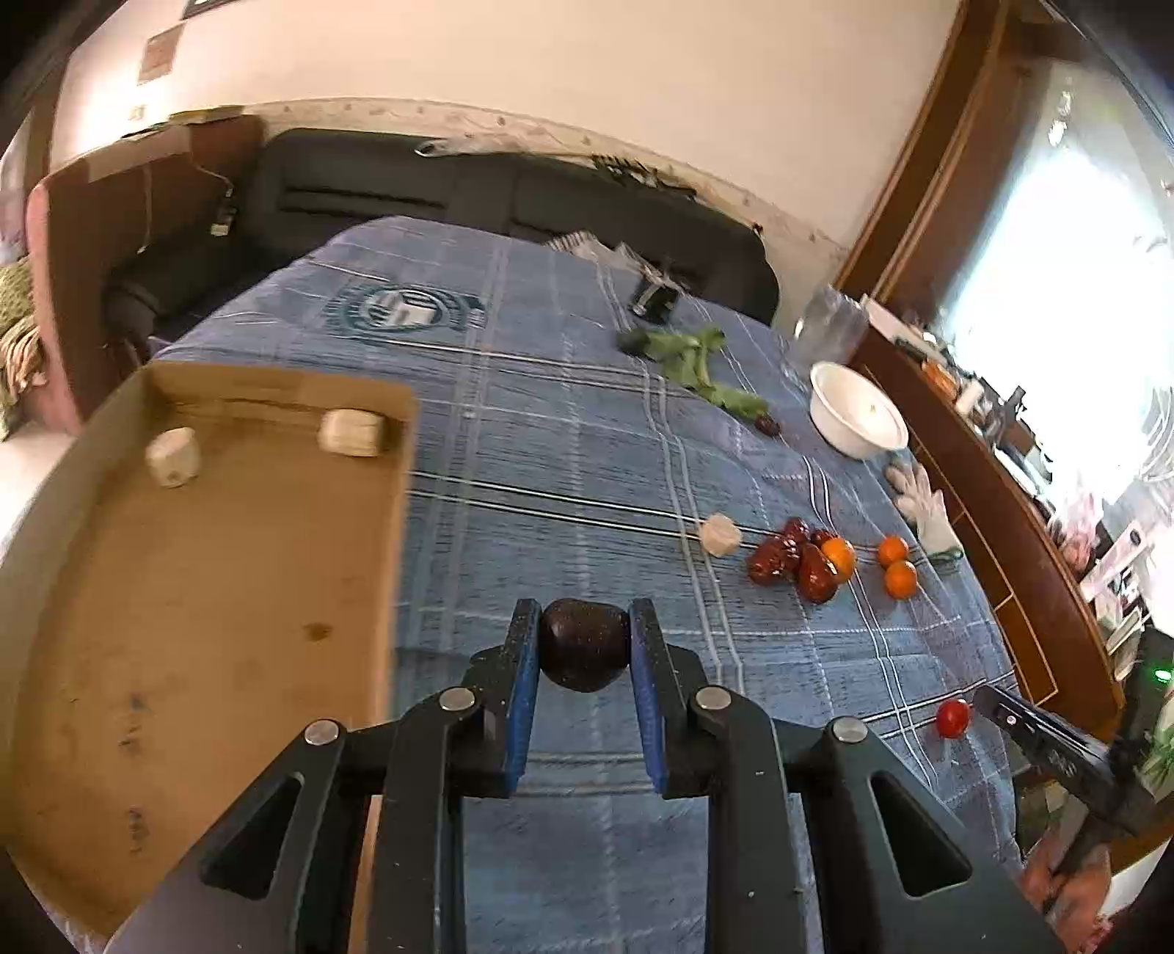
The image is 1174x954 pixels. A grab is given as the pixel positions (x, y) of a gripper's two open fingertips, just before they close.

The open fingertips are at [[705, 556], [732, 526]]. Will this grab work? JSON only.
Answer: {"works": true}

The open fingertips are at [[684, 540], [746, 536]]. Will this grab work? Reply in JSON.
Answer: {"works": true}

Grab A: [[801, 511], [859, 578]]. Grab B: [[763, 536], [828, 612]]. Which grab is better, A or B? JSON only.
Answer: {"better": "B", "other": "off_balance"}

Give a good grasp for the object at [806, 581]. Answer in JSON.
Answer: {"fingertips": [[768, 523], [842, 610]]}

